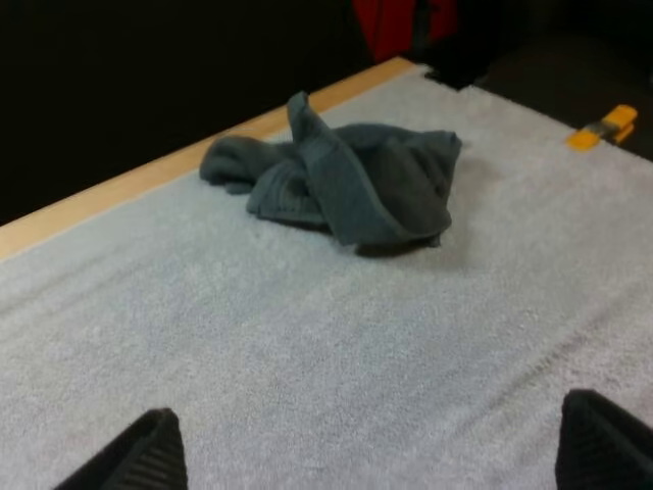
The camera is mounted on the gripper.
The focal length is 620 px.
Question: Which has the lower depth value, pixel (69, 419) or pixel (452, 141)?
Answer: Pixel (69, 419) is closer to the camera.

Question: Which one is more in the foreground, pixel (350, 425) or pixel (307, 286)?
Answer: Pixel (350, 425) is the nearer one.

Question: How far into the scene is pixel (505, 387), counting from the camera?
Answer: It's about 43.8cm away.

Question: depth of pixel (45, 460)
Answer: 37.9cm from the camera.

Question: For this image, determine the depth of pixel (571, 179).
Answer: Around 63.3cm.

